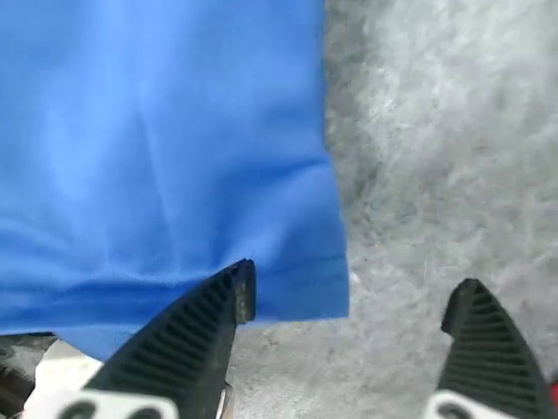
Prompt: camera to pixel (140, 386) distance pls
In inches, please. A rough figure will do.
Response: Measured from the camera, pixel (140, 386) is 3 in away.

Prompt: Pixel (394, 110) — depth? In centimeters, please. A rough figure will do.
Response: From where the picture was taken, pixel (394, 110) is about 15 cm away.

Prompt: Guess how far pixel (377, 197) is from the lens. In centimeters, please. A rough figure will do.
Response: Pixel (377, 197) is at a depth of 17 cm.

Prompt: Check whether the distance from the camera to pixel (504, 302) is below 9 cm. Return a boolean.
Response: False

